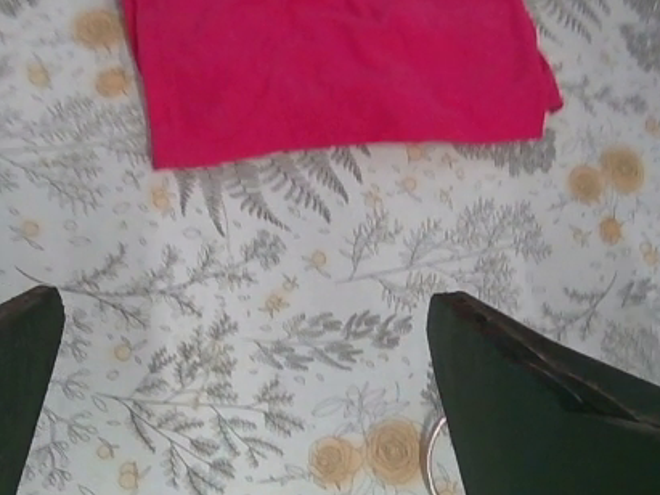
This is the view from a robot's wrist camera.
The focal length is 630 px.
(1) If you want to line up with the red cloth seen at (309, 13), is it a left or a right move?
Solution: right
(2) What's the remaining forward stroke to the red cloth in m? Digits only.
Solution: 0.303
